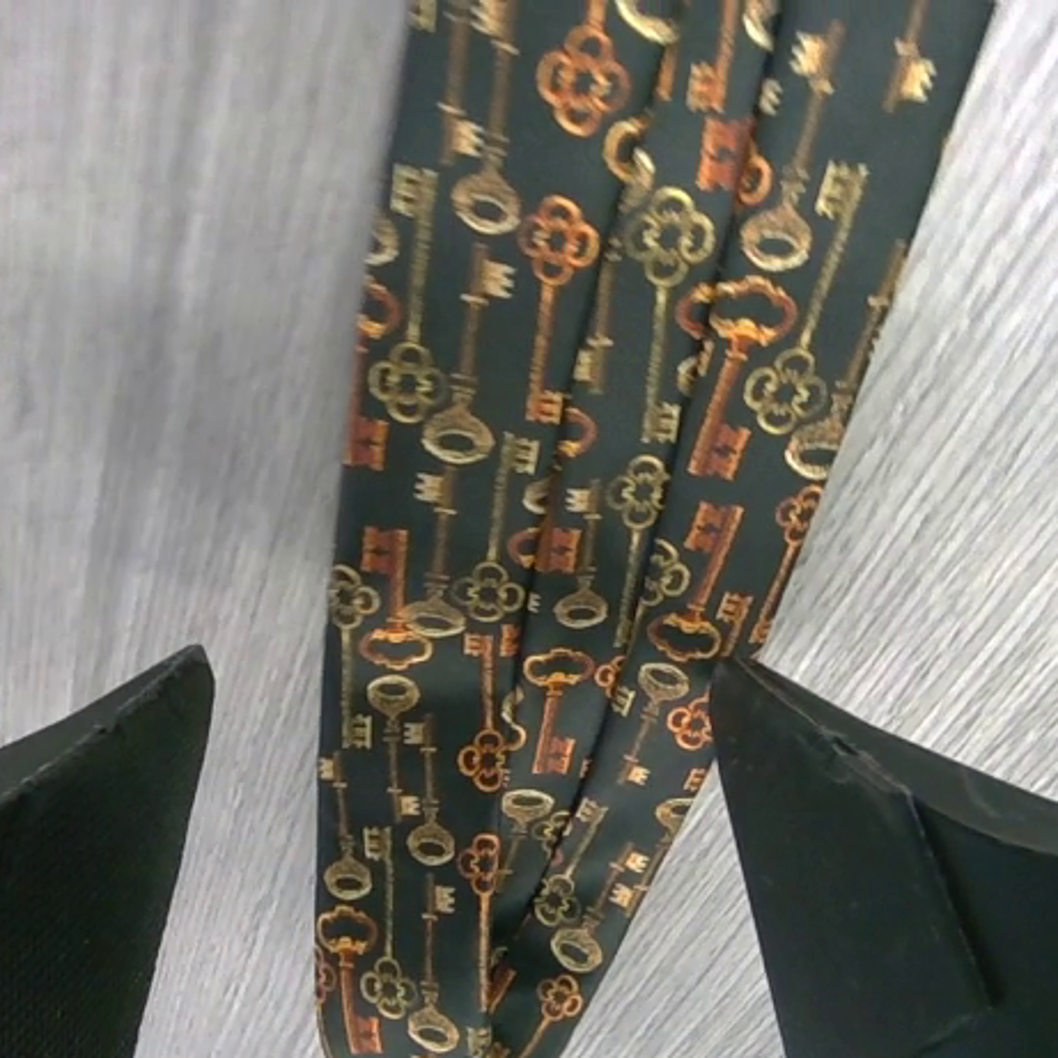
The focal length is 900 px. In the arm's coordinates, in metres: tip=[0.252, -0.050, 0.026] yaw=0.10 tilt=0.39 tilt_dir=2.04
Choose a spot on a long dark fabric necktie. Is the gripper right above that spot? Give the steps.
Long dark fabric necktie: at (650, 216)
Spot straight below the gripper: (479, 632)
Error right in the image: about 0.023 m
Error up in the image: about 0.069 m
Image right, in the arm's axes = (cos(yaw), sin(yaw)) = (cos(0.10), sin(0.10)) = (0.995, 0.100)
Image up, in the arm's axes = (-sin(yaw), cos(yaw)) = (-0.100, 0.995)
Move = error right * image right + error up * image up = 0.023 * (0.995, 0.100) + 0.069 * (-0.100, 0.995) = (0.016, 0.071) m
New position = tip + move = (0.252, -0.050) + (0.016, 0.071) = (0.268, 0.021) m
Distance to move = sqrt(0.016^2 + 0.071^2) = 0.073 m
Lined up (within 0.02 m)? 0.073 >= 0.02, so no
